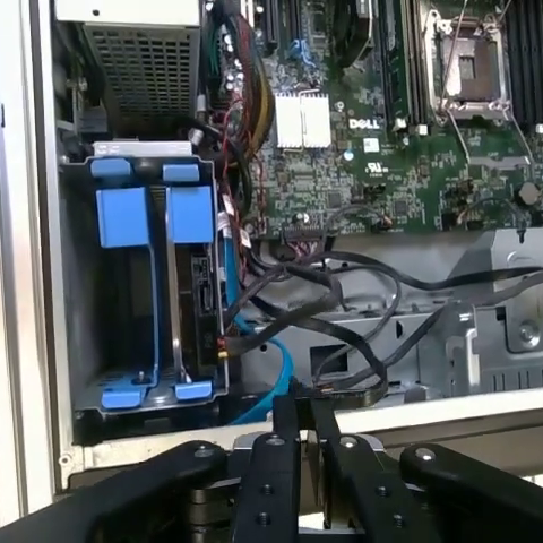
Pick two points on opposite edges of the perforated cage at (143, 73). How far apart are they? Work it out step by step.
True size ≈ 5.0 cm
Edges: (103, 72), (196, 75)
Size in pixels = √((196 - 103)² + (75 - 72)²) = 93 px
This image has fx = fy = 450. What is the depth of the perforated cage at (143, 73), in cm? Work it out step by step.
Depth = focal length · true size / size in pixels = 450 · 5.0 / 93 = 24.2 cm
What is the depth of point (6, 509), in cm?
32.3
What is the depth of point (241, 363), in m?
0.27
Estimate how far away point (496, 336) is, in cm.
30.0
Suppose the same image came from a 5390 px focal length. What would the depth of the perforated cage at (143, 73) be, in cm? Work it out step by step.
Depth = focal length · true size / size in pixels = 5390 · 5.0 / 93 = 289.8 cm
